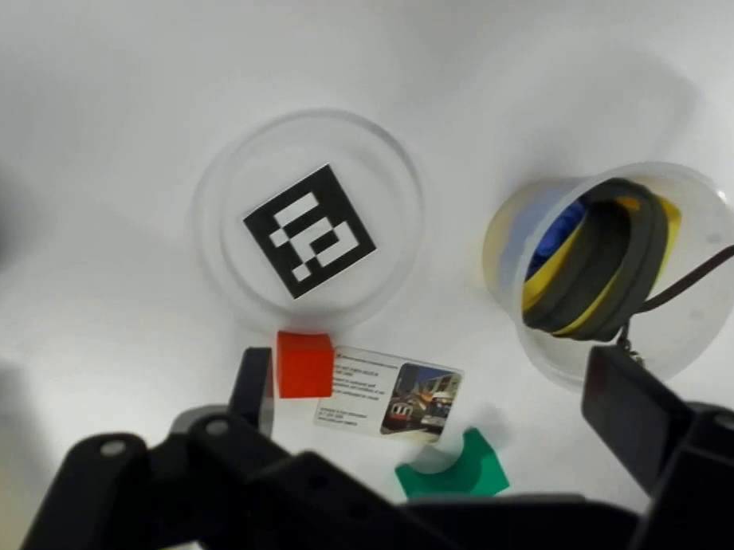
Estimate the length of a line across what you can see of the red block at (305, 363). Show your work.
Real size ≈ 3.7 cm
Edges: (305, 333), (305, 398)
Apparent size = 398 - 333 = 65 px
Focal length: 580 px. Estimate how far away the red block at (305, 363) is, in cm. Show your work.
Depth = focal length * real size / apparent size = 580 * 3.7 / 65 = 33.0 cm
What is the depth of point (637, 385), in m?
0.13
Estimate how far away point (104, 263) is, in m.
0.32
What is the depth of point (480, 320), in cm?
35.6
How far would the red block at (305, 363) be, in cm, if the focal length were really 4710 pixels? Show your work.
Depth = focal length * real size / apparent size = 4710 * 3.7 / 65 = 268.1 cm
